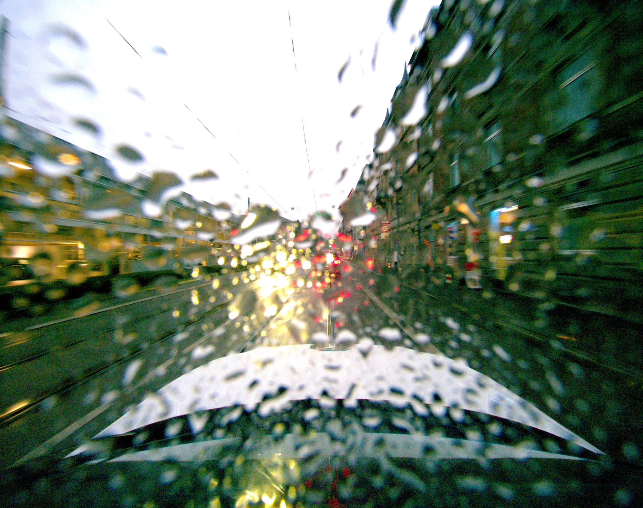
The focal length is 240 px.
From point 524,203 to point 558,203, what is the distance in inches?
38.7

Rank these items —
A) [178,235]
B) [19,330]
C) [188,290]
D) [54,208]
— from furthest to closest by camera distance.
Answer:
[178,235] → [54,208] → [188,290] → [19,330]

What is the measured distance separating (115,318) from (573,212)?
13.8 meters

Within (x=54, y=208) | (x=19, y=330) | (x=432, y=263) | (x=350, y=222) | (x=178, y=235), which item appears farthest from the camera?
(x=178, y=235)

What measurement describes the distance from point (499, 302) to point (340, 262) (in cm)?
901

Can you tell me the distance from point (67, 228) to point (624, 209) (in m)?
22.0

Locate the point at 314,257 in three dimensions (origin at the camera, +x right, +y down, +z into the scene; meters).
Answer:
(-0.72, 0.30, 14.91)

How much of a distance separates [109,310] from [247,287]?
4.96 m

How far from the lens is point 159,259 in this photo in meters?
19.0

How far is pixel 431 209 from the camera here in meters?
15.7

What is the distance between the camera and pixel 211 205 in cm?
2707

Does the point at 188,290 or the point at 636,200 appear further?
the point at 188,290

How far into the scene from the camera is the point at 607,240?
577 centimetres

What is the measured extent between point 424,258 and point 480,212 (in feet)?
22.5

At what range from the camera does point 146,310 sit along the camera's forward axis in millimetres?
6399

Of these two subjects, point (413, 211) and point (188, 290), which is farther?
point (413, 211)

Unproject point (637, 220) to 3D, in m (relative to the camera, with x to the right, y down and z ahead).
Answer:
(6.75, -0.67, 5.21)

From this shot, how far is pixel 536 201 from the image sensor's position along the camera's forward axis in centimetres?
770

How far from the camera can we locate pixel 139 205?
17021mm

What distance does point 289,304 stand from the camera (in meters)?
7.35

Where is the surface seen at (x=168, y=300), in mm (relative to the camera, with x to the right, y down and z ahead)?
(-5185, 1548, 7932)

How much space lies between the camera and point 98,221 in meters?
13.8

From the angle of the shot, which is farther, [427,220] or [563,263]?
[427,220]
